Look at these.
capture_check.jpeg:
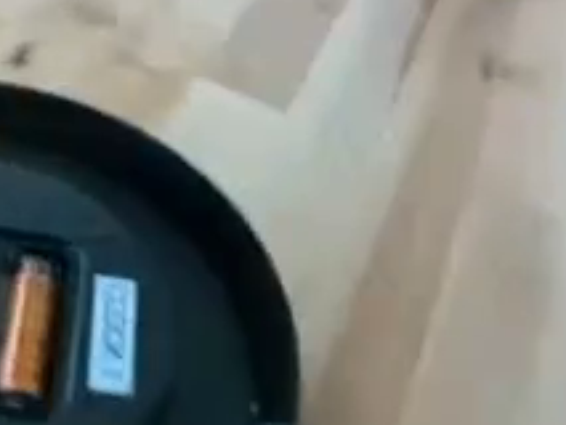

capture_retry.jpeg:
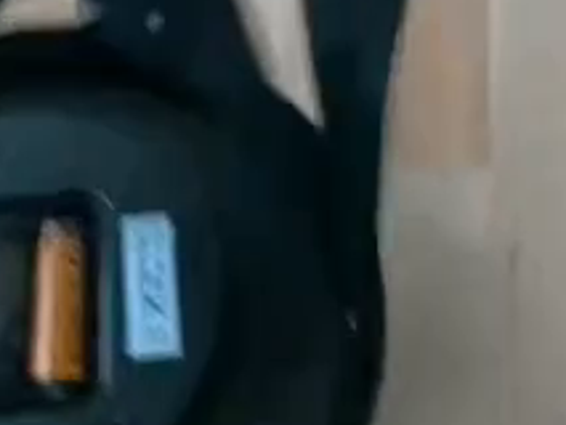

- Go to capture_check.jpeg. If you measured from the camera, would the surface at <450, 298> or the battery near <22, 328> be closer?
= battery near <22, 328>
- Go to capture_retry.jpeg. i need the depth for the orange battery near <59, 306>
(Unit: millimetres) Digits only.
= 209
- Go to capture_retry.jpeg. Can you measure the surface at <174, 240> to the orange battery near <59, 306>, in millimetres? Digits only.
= 34
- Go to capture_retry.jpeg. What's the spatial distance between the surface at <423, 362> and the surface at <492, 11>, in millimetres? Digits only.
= 136
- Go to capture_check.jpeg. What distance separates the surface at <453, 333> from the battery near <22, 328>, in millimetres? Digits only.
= 174
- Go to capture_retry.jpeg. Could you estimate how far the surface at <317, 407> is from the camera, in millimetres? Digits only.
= 207
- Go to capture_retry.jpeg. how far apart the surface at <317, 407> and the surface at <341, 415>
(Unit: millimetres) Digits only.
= 6
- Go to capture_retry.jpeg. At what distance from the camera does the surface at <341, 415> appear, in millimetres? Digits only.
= 209
